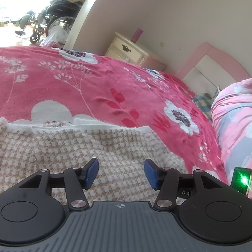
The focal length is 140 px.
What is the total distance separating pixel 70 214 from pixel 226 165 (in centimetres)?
72.5

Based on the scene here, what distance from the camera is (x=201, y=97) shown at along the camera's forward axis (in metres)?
1.08

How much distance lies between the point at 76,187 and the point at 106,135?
211mm

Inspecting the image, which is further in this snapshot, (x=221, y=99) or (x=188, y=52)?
(x=188, y=52)

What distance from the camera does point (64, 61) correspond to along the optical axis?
1.599 ft

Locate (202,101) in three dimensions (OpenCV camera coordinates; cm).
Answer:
(61.3, -19.8, 104.9)

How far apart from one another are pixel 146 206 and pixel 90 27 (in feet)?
5.55

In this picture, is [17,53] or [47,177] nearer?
[47,177]

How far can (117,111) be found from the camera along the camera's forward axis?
46.0 centimetres

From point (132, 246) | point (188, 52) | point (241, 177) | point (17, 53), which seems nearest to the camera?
point (132, 246)

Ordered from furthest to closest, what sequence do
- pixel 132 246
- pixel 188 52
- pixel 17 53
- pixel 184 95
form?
pixel 188 52, pixel 184 95, pixel 17 53, pixel 132 246

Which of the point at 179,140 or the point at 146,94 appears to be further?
the point at 146,94

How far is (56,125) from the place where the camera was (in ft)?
0.88

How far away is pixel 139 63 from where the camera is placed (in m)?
1.26

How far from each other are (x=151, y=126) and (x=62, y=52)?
18.94 inches

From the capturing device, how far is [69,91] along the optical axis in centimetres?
40.3

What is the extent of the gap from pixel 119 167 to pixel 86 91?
0.965 ft

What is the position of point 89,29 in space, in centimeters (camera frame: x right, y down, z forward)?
(-39.1, -104.8, 130.2)

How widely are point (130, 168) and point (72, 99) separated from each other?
0.25 metres

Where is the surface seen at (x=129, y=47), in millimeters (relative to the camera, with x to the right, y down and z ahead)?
(37, -781, 1312)

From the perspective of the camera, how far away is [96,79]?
528mm

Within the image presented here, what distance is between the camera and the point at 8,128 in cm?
20.1

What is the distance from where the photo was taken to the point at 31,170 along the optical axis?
0.574 ft
